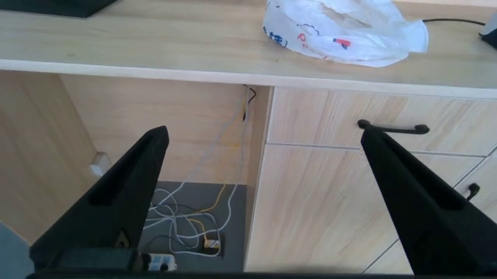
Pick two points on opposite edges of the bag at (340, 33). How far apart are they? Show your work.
Actual size ~ 24.7 cm
Edges: (265, 33), (428, 33)
Size in pixels = 428 - 265 = 163 px
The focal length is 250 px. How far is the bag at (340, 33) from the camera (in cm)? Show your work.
Depth = focal length * actual size / size in pixels = 250 * 24.7 / 163 = 37.9 cm
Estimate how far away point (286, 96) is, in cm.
41.4
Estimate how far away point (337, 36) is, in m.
0.392
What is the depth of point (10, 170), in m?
0.761
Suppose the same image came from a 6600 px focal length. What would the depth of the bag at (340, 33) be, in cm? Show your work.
Depth = focal length * actual size / size in pixels = 6600 * 24.7 / 163 = 1000.1 cm
